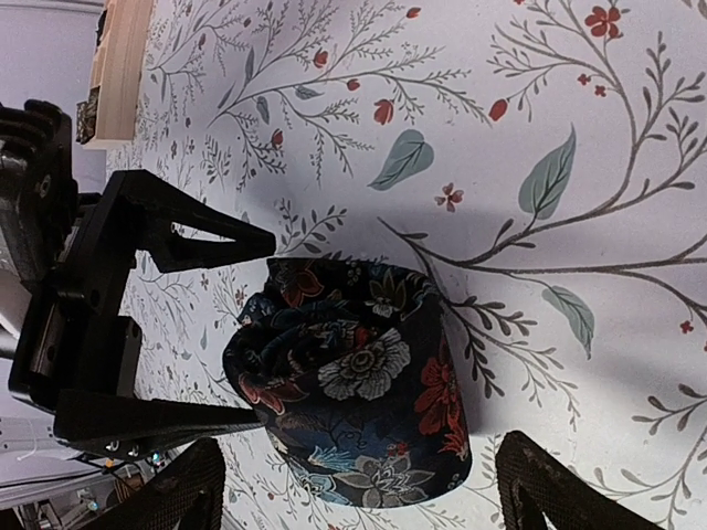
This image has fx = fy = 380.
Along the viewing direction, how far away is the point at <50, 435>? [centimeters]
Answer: 36.5 cm.
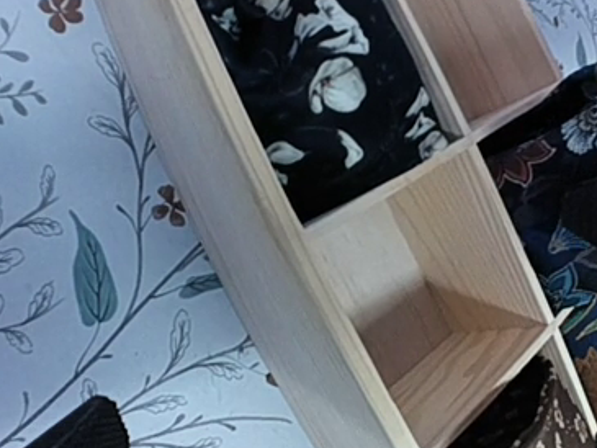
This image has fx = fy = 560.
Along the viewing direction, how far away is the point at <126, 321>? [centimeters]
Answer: 17.0 cm.
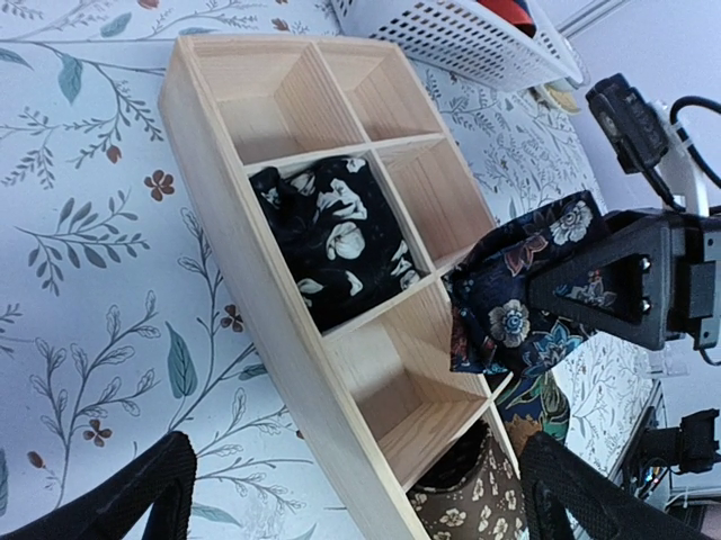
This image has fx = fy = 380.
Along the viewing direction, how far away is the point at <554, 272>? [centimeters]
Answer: 16.9 cm.
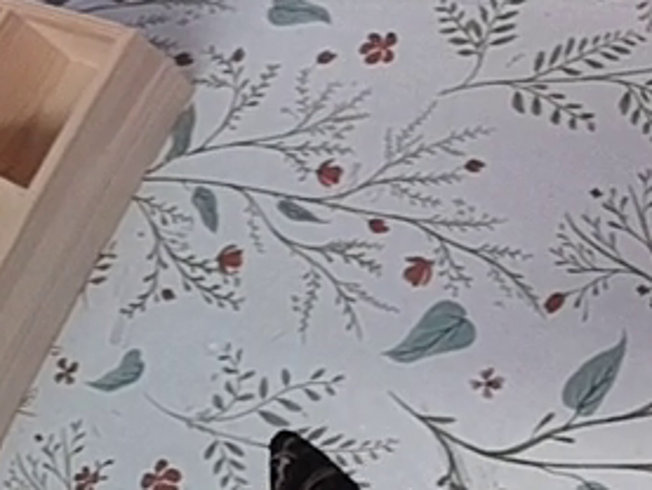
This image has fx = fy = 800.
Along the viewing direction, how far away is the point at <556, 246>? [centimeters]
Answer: 28.9 cm.
